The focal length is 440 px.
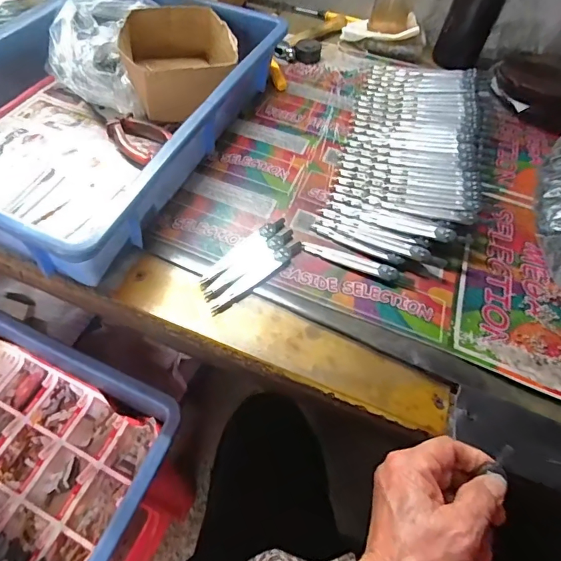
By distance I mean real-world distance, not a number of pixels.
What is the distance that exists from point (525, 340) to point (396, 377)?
0.127m

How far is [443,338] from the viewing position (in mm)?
395

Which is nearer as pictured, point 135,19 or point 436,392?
point 436,392

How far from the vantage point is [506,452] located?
1.057 feet

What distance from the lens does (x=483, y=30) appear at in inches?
24.59

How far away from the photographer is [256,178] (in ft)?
1.593

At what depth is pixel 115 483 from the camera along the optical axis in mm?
450

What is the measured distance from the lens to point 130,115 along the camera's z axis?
0.494m

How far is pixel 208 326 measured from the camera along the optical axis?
1.225ft

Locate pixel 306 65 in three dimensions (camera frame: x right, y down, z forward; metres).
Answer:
(0.038, -0.325, 0.635)

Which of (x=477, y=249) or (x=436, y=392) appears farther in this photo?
(x=477, y=249)

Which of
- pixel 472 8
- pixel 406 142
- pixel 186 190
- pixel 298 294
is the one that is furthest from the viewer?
pixel 472 8

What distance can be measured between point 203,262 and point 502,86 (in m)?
0.508

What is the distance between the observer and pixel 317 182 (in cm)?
49.3

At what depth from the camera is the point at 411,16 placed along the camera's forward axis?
694 millimetres

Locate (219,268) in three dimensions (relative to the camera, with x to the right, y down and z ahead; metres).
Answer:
(-0.058, -0.012, 0.404)

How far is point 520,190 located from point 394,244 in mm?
206

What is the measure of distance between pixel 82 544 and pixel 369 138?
525 mm

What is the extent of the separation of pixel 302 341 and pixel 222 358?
6.8 cm

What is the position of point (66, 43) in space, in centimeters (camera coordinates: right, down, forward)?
(-25.8, -28.5, 48.0)

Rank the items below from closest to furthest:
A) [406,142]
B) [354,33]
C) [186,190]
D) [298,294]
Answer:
[298,294]
[186,190]
[406,142]
[354,33]

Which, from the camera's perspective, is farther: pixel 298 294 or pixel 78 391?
pixel 78 391

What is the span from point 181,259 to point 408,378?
0.221 m
